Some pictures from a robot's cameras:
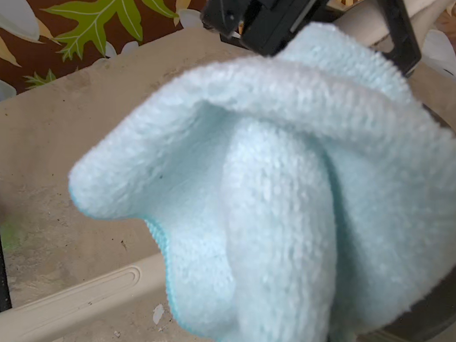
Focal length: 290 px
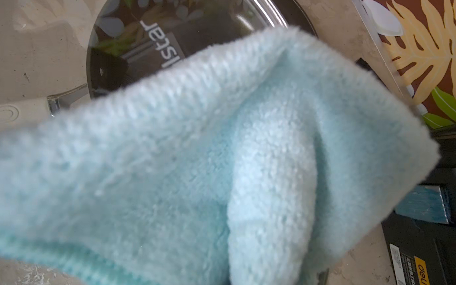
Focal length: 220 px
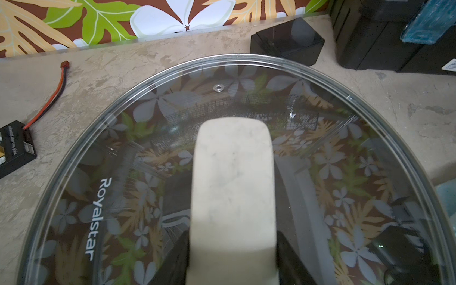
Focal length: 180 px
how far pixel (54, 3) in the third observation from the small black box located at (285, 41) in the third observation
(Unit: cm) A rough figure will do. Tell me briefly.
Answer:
43cm
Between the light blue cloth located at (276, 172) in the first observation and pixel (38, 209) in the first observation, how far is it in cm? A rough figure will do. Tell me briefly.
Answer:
About 47cm.
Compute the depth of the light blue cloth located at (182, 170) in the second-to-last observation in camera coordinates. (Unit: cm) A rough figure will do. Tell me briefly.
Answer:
It's roughly 7cm from the lens.
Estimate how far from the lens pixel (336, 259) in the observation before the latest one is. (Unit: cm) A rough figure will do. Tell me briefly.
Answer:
The depth is 8cm.
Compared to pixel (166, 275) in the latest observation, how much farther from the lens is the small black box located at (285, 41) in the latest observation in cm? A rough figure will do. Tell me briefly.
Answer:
About 22cm.
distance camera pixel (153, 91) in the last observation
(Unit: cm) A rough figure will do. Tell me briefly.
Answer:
Somewhere near 20cm.
